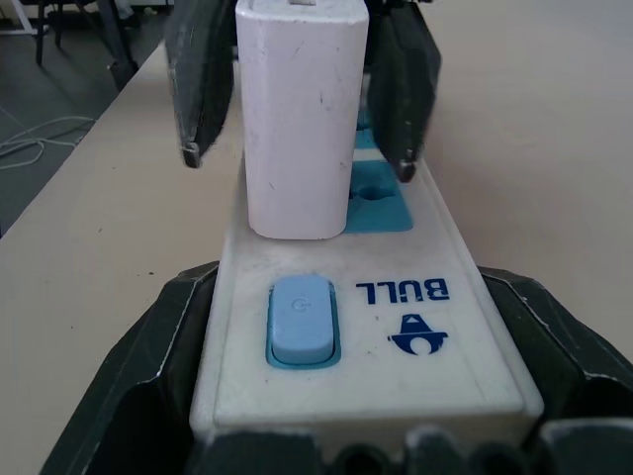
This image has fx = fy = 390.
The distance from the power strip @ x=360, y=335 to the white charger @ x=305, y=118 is 4 cm.
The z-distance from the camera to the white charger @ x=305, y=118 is 8 cm.
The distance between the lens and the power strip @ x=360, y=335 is 7 cm.
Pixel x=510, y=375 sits 6 cm from the camera.
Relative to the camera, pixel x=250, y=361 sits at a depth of 7 cm.
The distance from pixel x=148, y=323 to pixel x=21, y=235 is 12 cm.
